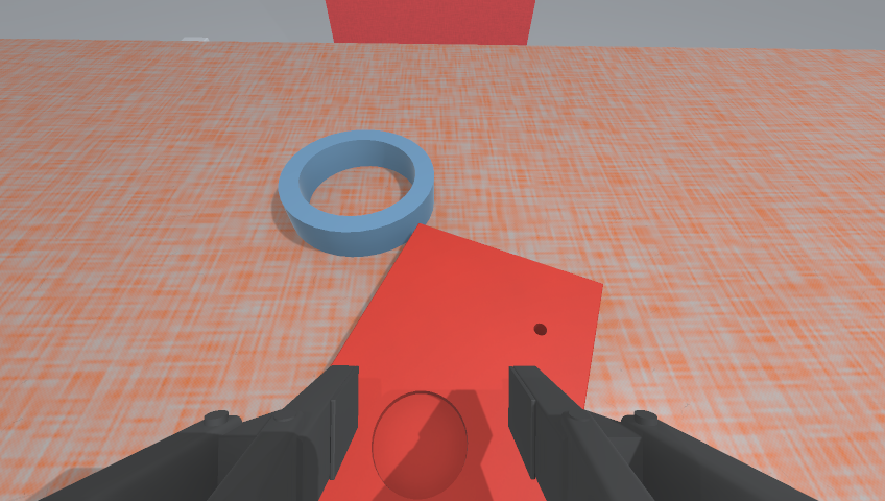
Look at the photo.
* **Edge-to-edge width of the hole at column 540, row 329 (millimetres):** 7
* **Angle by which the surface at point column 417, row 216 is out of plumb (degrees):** 0
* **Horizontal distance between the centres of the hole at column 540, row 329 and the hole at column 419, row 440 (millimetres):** 76
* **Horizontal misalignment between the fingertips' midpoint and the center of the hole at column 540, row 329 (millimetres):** 66
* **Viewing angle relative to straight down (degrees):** 38
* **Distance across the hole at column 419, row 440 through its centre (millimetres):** 39
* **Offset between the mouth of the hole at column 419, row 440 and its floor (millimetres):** 5
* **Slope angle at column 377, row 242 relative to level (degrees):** 90
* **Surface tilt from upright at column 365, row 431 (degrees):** 90
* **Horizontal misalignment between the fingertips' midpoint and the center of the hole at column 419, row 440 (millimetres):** 10
